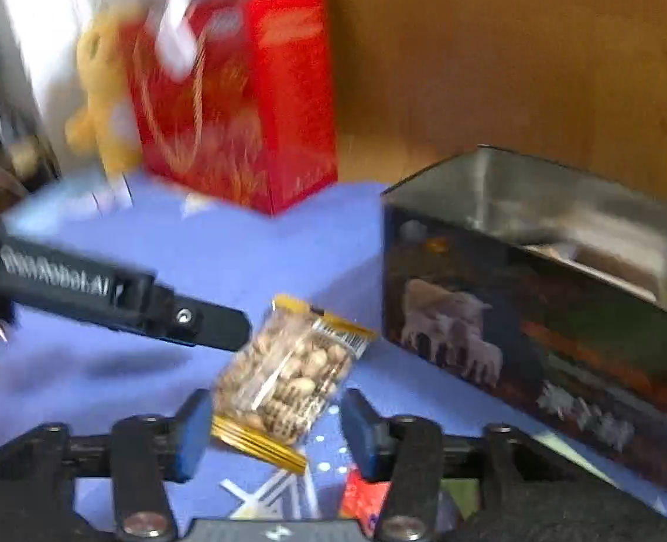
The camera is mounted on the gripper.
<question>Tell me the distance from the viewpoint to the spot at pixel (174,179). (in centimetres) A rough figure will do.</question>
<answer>46cm from the camera.</answer>
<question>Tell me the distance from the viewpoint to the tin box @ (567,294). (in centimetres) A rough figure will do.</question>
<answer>16cm from the camera.</answer>
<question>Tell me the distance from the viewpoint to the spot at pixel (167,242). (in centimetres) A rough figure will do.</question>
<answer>36cm from the camera.</answer>
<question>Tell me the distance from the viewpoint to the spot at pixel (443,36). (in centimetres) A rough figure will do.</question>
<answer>35cm from the camera.</answer>
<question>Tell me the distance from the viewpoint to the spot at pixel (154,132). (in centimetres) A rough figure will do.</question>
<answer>45cm from the camera.</answer>
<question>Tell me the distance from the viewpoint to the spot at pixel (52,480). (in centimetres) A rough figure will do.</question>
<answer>6cm from the camera.</answer>
